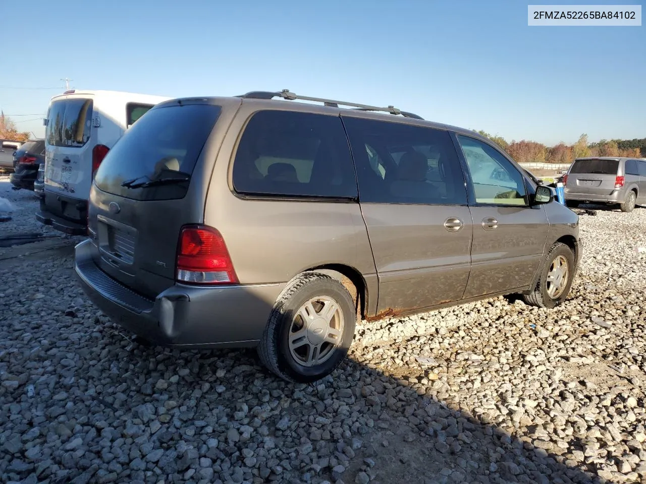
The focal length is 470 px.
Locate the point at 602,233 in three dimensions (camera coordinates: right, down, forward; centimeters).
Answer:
(653, -21, 1101)

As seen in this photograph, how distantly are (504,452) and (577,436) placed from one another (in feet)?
1.81

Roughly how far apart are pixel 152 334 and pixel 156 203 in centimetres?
77

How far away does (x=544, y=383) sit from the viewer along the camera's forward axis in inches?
136

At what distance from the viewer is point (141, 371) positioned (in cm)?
329

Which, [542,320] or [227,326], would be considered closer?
[227,326]

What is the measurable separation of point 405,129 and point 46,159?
5.26 meters

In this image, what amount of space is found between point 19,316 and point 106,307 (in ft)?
5.51

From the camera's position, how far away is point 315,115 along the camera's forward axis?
3281mm

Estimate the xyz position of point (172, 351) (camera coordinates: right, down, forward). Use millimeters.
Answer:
(-1122, 816, 3523)

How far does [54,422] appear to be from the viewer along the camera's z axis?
2.69m

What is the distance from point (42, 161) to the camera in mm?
11734

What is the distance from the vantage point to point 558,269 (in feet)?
16.8

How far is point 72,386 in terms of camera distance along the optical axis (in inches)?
120

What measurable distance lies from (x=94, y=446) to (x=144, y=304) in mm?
803

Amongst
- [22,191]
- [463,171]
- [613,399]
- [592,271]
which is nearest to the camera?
[613,399]

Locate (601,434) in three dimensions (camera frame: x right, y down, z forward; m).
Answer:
(1.71, 1.18, 2.90)

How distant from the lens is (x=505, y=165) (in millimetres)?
4586

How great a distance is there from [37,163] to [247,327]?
37.3 ft

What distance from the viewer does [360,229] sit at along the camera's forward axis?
324cm

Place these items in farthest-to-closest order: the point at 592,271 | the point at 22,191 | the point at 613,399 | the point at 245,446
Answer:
the point at 22,191
the point at 592,271
the point at 613,399
the point at 245,446

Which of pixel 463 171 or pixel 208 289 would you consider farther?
pixel 463 171

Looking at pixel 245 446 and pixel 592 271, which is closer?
pixel 245 446
